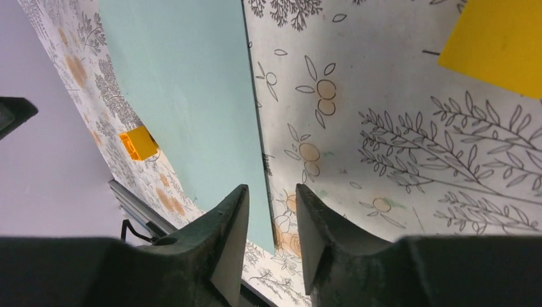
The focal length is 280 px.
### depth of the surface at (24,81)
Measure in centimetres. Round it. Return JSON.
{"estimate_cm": 51}

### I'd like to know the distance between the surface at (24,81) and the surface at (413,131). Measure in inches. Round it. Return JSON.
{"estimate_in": 26}

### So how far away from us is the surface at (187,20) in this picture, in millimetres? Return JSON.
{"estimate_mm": 158}

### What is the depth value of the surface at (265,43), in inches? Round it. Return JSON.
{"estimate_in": 5}

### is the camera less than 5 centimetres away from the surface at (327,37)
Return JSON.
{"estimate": false}

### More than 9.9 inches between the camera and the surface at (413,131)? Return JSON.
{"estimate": false}

